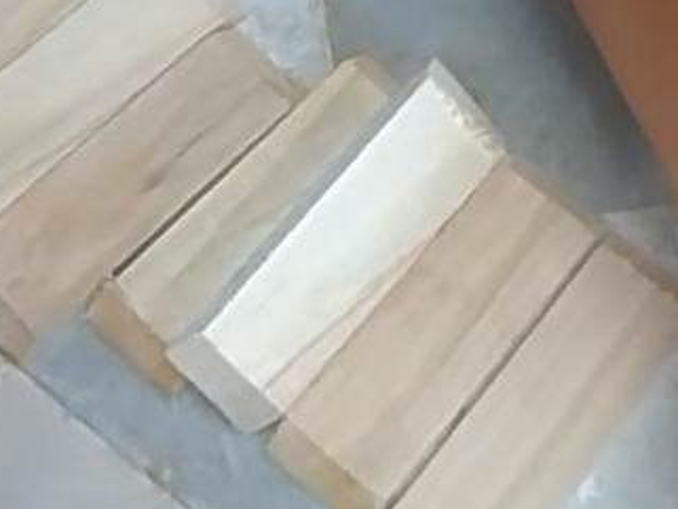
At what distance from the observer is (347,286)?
0.949 ft

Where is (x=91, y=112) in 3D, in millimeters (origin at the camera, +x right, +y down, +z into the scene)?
(-62, -36, 302)

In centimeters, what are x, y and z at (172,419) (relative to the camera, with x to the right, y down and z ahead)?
(-4.0, 3.9, 29.1)

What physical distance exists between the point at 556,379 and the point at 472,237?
0.039m

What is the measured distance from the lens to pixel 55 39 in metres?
0.306

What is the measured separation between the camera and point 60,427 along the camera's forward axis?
0.941ft

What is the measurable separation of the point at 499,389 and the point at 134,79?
0.390ft

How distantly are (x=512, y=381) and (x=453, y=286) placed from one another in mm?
26

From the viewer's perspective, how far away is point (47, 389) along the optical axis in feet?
0.949

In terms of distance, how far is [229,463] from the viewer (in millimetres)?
288

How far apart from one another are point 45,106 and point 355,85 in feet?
0.258

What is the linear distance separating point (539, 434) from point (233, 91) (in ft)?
0.367

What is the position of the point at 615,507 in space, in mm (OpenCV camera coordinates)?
(64, 59, 290)

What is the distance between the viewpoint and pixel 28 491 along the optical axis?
281mm

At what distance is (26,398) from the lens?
288 millimetres

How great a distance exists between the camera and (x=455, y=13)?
1.063ft

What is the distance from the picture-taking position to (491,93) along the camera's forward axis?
316mm

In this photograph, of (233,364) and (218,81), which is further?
(218,81)

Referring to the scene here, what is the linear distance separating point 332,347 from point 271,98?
2.57 inches
